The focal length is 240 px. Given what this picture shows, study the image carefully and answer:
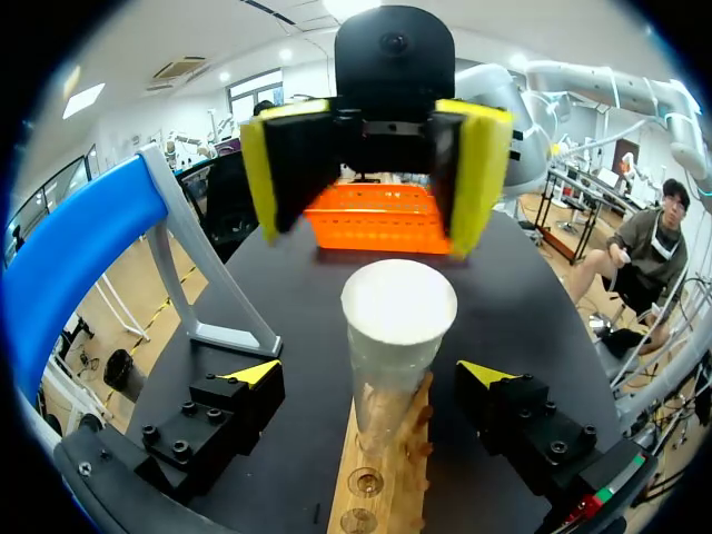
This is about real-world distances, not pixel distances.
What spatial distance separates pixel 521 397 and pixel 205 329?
0.368 metres

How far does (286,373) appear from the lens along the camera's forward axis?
0.255 metres

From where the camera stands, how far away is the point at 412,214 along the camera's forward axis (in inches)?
14.61

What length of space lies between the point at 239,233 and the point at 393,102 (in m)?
1.110

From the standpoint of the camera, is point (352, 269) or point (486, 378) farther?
point (352, 269)

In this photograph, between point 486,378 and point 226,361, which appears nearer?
point 486,378

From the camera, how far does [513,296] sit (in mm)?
338

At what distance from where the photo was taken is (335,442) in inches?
7.58

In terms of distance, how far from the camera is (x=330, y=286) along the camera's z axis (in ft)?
1.223

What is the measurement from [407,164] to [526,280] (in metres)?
0.378

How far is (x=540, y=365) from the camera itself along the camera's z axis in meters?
0.235

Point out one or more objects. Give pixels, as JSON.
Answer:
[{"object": "white stopper", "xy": [399, 308]}]

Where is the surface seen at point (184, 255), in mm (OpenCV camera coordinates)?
(-1983, -247, 1988)

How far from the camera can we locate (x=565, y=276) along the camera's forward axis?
150.5 cm

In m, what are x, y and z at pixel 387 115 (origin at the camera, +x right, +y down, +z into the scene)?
(0.010, -0.081, 0.097)

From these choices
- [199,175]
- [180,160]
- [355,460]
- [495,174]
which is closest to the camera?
[495,174]

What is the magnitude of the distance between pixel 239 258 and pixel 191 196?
73.9 cm

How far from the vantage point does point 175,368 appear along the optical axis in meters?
0.241
